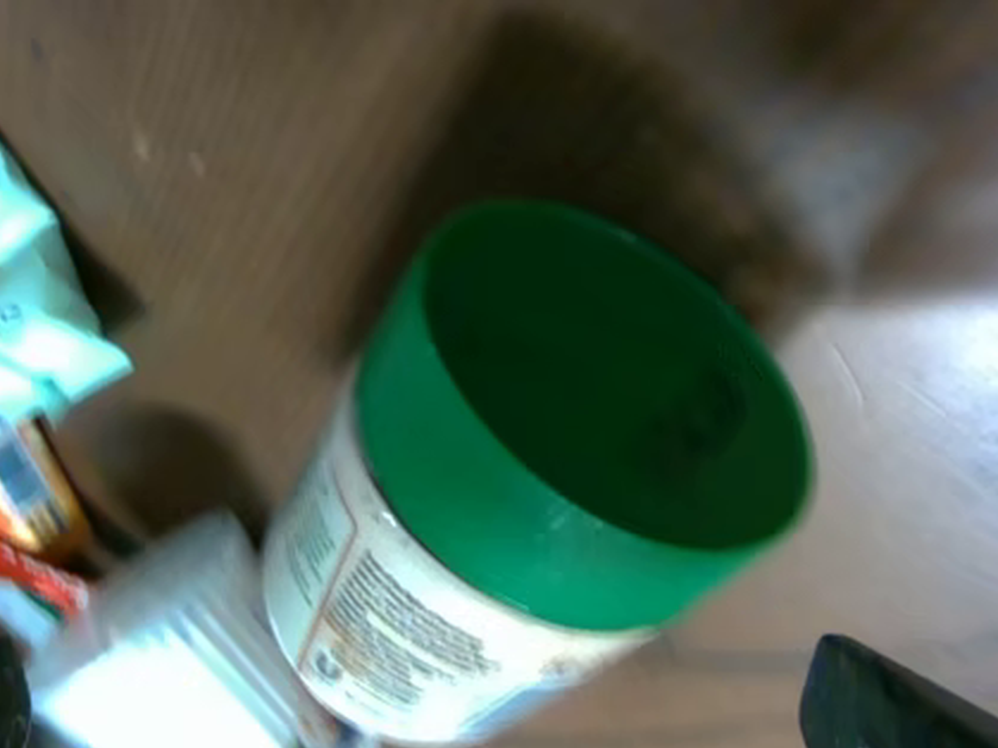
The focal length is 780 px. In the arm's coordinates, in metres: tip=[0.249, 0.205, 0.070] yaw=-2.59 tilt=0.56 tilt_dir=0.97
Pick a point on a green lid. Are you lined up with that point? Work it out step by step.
Green lid: pixel (584, 437)
Spot straight below the gripper: (467, 612)
Error right in the image: about 0.009 m
Error up in the image: about 0.026 m
Image right, in the arm's axes = (cos(yaw), sin(yaw)) = (cos(-2.59), sin(-2.59)) = (-0.852, -0.524)
Image up, in the arm's axes = (-sin(yaw), cos(yaw)) = (0.524, -0.852)
Move = error right * image right + error up * image up = 0.009 * (-0.852, -0.524) + 0.026 * (0.524, -0.852) = (0.006, -0.027) m
Target = tip + move = (0.249, 0.205) + (0.006, -0.027) = (0.255, 0.178) m
Length of the move = sqrt(0.006^2 + (-0.027)^2) = 0.028 m
Lined up (within 0.02 m)? 0.028 >= 0.02, so no
